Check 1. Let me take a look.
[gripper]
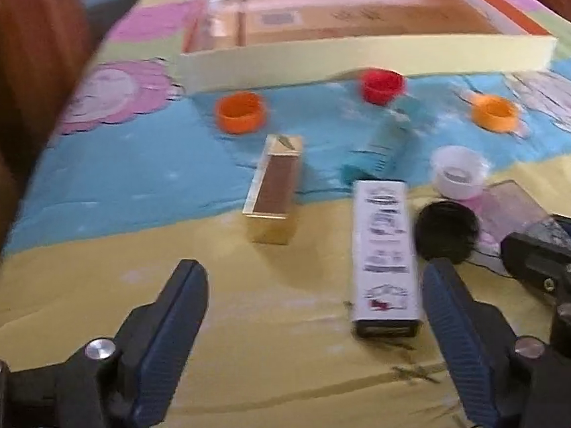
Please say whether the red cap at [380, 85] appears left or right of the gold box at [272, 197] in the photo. right
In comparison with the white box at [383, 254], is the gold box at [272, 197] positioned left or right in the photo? left
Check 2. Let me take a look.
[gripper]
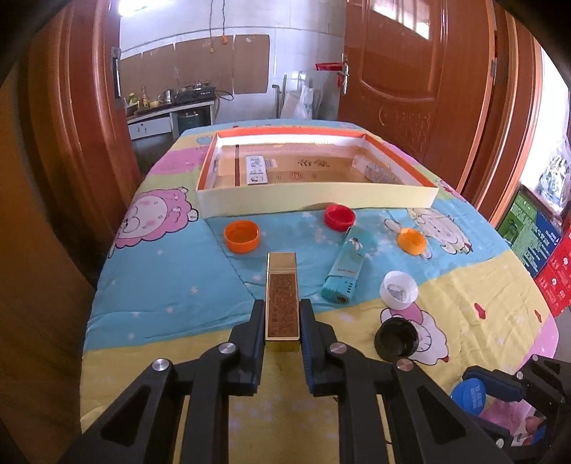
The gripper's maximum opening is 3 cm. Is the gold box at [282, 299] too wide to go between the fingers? no
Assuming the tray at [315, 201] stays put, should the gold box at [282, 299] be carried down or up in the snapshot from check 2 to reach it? up
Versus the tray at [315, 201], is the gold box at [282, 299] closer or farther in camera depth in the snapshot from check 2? closer
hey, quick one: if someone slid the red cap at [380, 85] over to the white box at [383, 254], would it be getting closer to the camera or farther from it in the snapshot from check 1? closer
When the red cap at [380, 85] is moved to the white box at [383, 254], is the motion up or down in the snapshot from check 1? down
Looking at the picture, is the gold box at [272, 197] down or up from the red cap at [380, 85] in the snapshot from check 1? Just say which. down
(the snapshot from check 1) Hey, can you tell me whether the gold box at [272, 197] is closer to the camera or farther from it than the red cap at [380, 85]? closer
